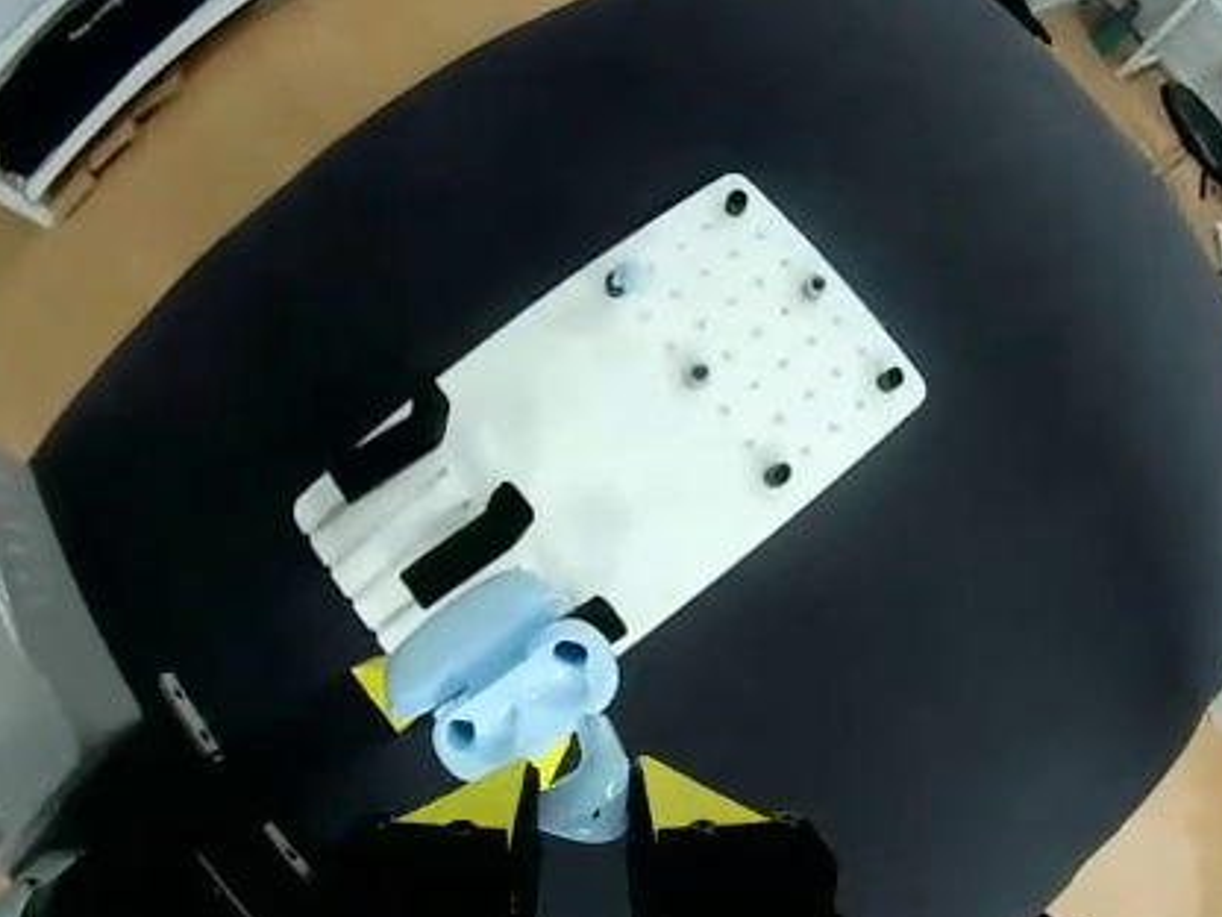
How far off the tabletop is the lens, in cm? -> Roughly 29.3 cm.
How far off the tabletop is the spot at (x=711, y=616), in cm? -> Roughly 0.0 cm.
